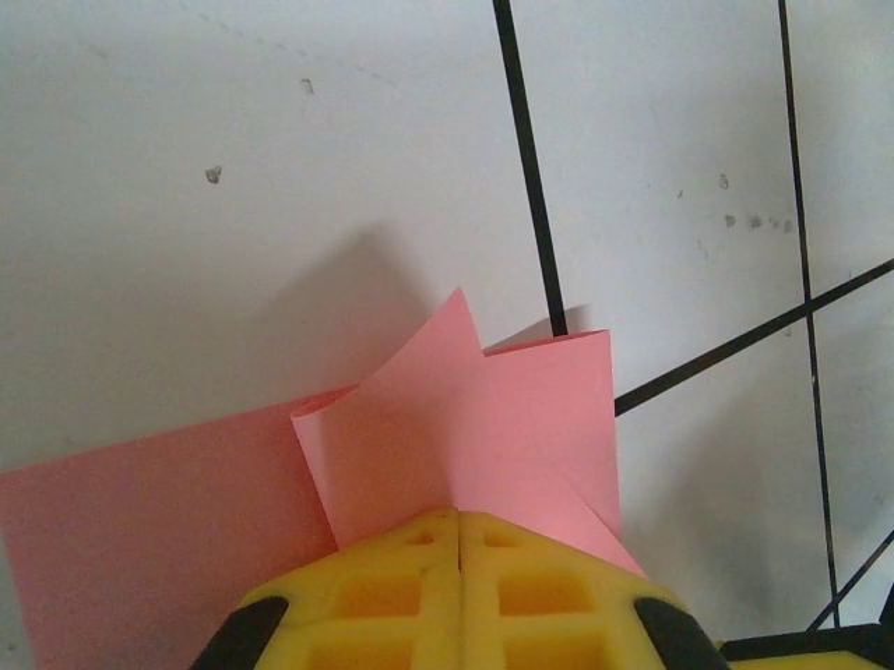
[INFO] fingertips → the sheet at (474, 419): 2.1 centimeters
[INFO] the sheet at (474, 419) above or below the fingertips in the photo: above
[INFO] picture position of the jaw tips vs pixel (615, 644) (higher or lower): higher
